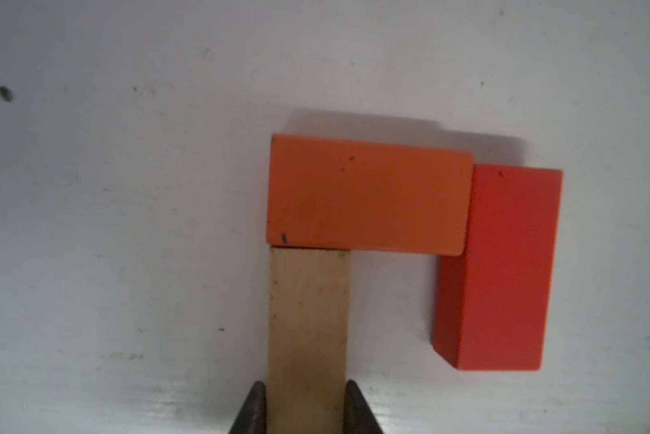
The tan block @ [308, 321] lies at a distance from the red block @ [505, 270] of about 62 millimeters.
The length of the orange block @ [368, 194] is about 59 millimeters.
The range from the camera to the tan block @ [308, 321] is 81 millimeters.
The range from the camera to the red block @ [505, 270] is 83 millimeters.
